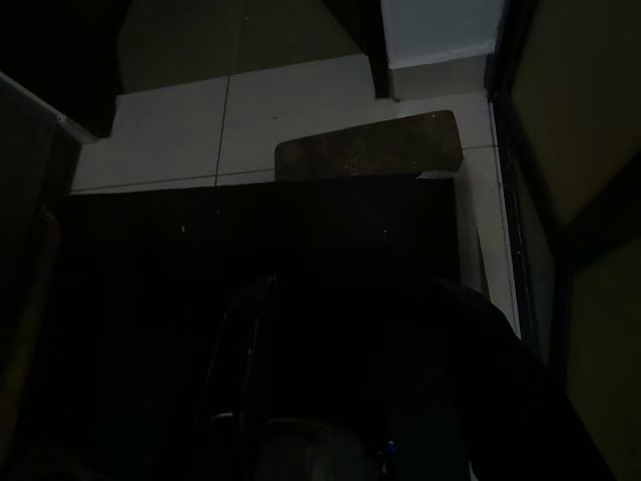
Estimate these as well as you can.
Depth-wise, how much farther is the spot at pixel (282, 64) than the spot at pixel (364, 146)? [cm] A rough figure will do. 16 centimetres
Pick the nearer of the spot at pixel (354, 55) and the spot at pixel (427, 189). The spot at pixel (427, 189)
How far does the camera sit from the spot at pixel (313, 196)? [cm] A rough figure will do. 87 centimetres
Estimate how far from the lens the spot at pixel (140, 198) is. [cm] A rough figure will do. 99 centimetres
